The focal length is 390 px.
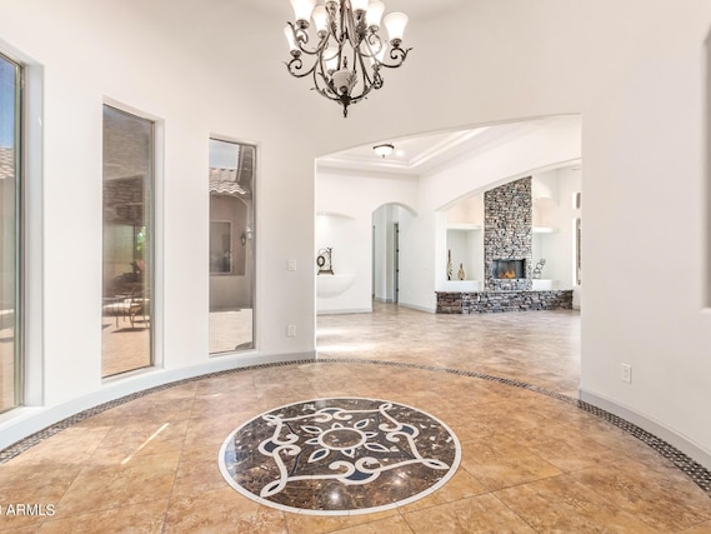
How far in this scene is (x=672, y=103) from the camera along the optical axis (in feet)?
8.10

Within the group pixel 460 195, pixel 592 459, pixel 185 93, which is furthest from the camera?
pixel 460 195

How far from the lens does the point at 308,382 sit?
3801mm

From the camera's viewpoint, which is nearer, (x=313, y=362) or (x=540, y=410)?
(x=540, y=410)

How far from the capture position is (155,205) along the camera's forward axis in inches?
148

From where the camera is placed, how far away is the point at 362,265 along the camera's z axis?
914 centimetres

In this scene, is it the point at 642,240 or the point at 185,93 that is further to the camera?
the point at 185,93

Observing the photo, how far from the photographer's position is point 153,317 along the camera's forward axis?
3770mm

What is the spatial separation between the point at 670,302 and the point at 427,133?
106 inches

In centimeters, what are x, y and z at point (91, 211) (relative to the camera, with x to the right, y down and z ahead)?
(-207, -43, 314)

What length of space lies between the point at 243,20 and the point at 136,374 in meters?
3.59

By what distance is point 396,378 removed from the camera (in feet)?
12.9

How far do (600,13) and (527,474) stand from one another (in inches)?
130

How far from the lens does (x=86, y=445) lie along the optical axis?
2528mm

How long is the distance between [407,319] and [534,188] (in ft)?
17.9

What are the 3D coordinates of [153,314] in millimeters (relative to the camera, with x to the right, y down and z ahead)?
(-1912, 450, 3770)

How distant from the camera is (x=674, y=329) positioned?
243 centimetres

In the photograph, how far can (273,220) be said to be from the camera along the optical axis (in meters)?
4.42

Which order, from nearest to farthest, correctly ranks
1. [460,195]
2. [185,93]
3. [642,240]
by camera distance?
[642,240] → [185,93] → [460,195]

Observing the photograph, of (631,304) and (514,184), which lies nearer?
(631,304)

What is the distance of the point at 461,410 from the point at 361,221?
6382 mm

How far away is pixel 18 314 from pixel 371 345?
12.5 feet

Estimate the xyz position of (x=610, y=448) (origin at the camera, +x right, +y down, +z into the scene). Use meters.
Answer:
(1.60, 1.13, 2.40)
